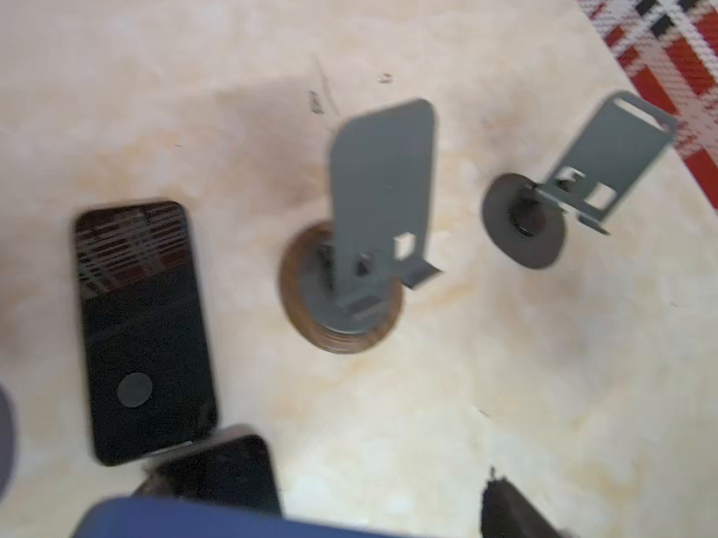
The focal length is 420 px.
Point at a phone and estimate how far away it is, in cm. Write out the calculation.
Pixel: (151, 393)
Opposite edges: (130, 205), (157, 450)
Size in the image = sqrt((157 - 130)^2 + (450 - 205)^2) = 246 px
True size: about 14.8 cm
Depth = focal length * true size / size in the image = 420 * 14.8 / 246 = 25.3 cm
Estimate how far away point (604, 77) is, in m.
0.469
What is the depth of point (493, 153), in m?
0.391
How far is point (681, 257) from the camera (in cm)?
41.0
